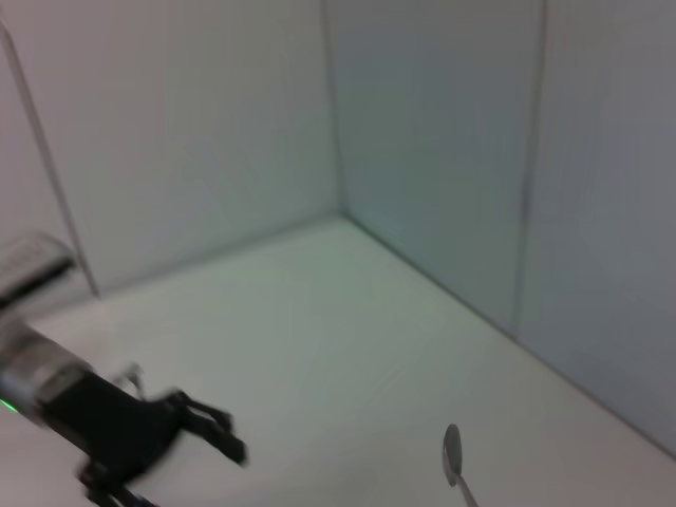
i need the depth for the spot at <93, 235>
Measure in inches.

about 34.3 in

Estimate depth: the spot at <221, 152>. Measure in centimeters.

about 91.0 cm

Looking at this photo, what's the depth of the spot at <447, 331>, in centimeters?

about 79.4 cm

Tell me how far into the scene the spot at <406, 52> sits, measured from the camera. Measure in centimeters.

about 75.6 cm

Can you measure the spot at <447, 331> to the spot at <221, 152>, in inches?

about 15.9 in

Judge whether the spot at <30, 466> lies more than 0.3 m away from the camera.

yes

